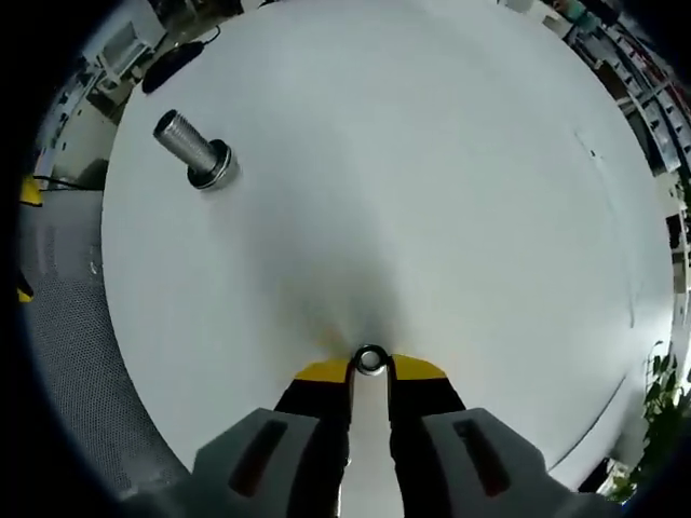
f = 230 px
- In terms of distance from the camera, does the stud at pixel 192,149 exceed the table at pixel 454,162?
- No
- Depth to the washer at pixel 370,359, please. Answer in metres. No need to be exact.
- 0.12 metres
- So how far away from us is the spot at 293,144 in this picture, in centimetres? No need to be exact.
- 13 centimetres
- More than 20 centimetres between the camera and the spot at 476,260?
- No
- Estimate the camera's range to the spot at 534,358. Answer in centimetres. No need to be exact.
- 12 centimetres
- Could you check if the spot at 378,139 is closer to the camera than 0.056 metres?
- No
